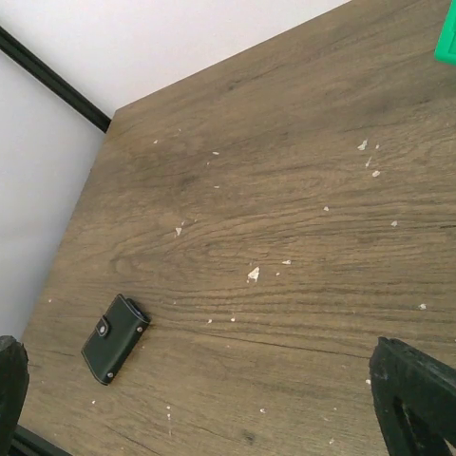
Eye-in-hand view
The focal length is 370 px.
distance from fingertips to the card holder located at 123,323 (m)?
About 0.437 m
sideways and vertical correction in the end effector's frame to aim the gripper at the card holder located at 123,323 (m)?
Left: 0.101 m, down: 0.264 m
